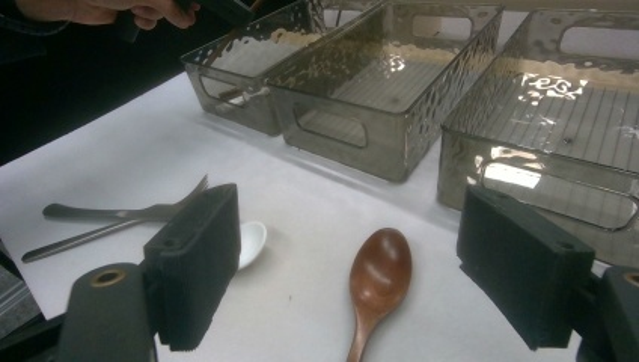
The camera is separated from the brown wooden spoon at <379, 278> by 22.1 centimetres.
In camera coordinates, the spot at <630, 181> has a depth of 17.7 centimetres.
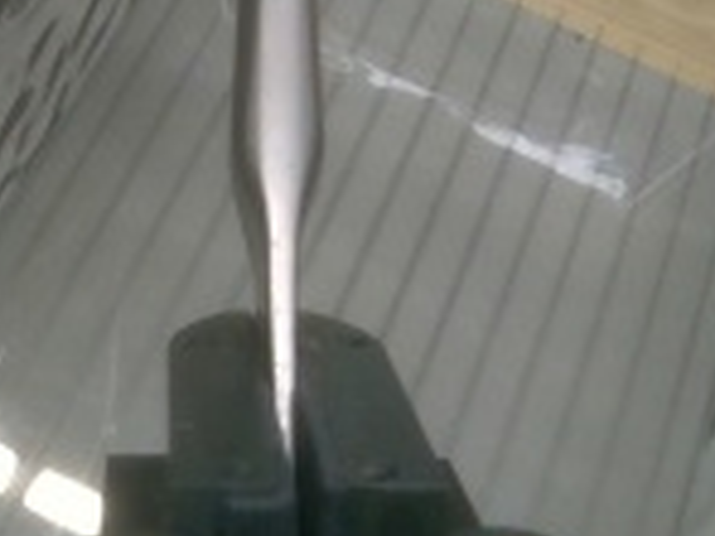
The camera is separated from the spot at <461, 287> by 22.7 centimetres.
In camera coordinates, the spot at <529, 60> has a depth of 25.6 centimetres.
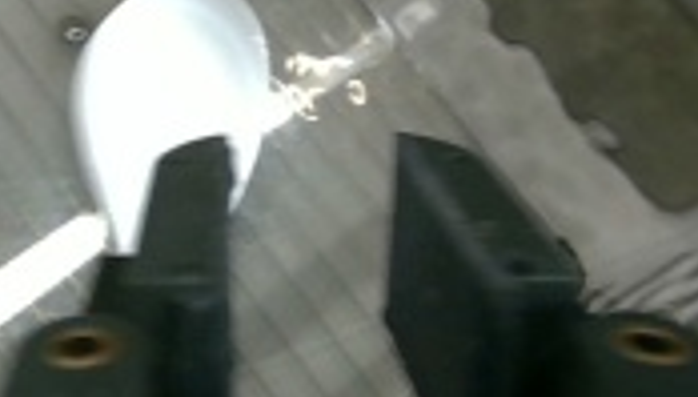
The camera is separated from the spot at <134, 150> by 19.2 centimetres.
In camera coordinates, the spot at <419, 110> has a depth of 23.7 centimetres.
